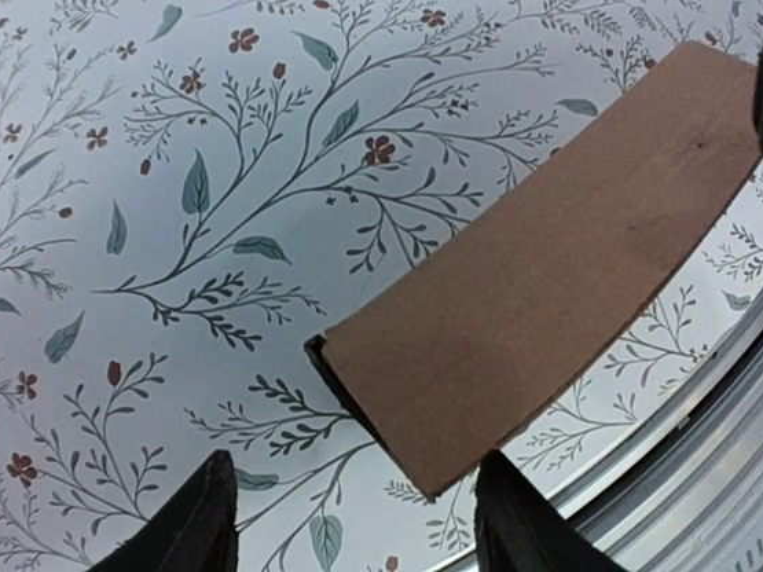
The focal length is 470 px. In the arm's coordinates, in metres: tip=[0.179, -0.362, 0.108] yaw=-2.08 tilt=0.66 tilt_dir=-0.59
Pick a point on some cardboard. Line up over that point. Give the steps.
Cardboard: pixel (450, 362)
Where the gripper would land: (343, 410)
Error right in the image ≈ 0.019 m
Error up in the image ≈ 0.025 m
Image right, in the arm's axes = (cos(yaw), sin(yaw)) = (cos(-2.08), sin(-2.08)) = (-0.487, -0.873)
Image up, in the arm's axes = (-sin(yaw), cos(yaw)) = (0.873, -0.487)
Move = error right × image right + error up × image up = 0.019 × (-0.487, -0.873) + 0.025 × (0.873, -0.487) = (0.013, -0.029) m
New position = tip + move = (0.179, -0.362) + (0.013, -0.029) = (0.192, -0.391) m
Length of the move = √(0.013² + (-0.029)²) = 0.032 m
Lined up already (within 0.02 m)? 0.032 ≥ 0.02, so no
